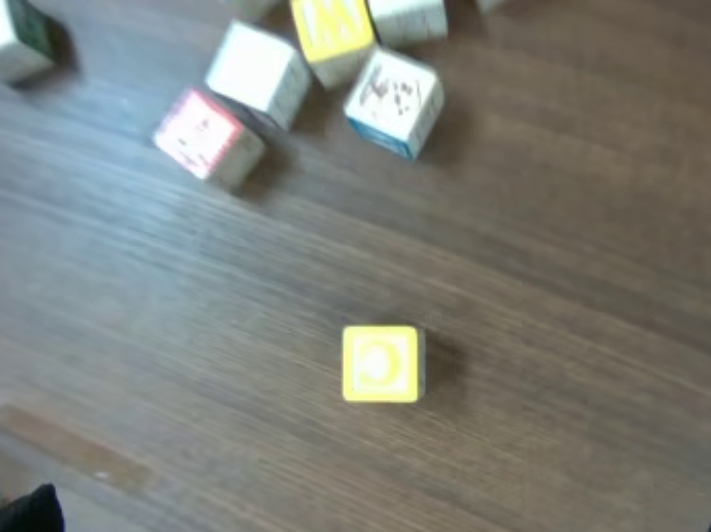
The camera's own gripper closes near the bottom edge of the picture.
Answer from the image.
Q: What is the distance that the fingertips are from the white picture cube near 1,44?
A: About 0.314 m from the white picture cube near 1,44.
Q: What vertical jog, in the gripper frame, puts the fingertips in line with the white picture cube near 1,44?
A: The gripper's vertical error to the white picture cube near 1,44, expressed in its own frame, is 0.046 m up.
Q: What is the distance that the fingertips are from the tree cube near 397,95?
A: About 0.210 m from the tree cube near 397,95.
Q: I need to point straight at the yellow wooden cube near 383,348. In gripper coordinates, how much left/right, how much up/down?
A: In the end effector's frame, pointing the fingers straight at the yellow wooden cube near 383,348 calls for a shift of 0.001 m left and 0.062 m down.
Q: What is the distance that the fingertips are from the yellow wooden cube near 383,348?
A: About 0.171 m from the yellow wooden cube near 383,348.
